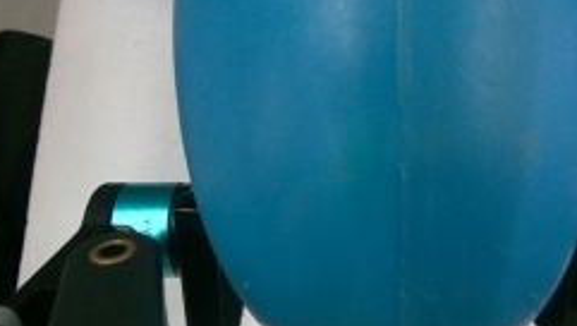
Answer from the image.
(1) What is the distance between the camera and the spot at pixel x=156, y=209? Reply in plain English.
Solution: Approximately 0.078 meters.
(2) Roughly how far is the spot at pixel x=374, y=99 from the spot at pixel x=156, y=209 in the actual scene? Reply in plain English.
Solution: 0.043 meters or so.
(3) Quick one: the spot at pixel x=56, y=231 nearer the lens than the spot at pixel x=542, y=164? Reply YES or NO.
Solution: NO
